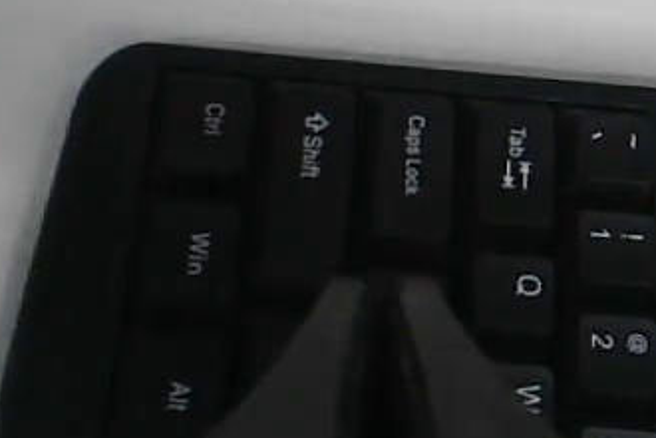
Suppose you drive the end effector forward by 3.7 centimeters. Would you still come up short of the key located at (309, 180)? Yep
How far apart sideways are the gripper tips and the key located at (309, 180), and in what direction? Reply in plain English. Should be 1.1 centimeters left.
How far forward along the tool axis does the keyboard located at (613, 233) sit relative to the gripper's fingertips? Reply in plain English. About 6.0 centimeters, forward only.
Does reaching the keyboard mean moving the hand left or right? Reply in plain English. Pretty sure it's right.
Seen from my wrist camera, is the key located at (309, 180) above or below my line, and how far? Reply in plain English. The key located at (309, 180) is 0.2 centimeters up.
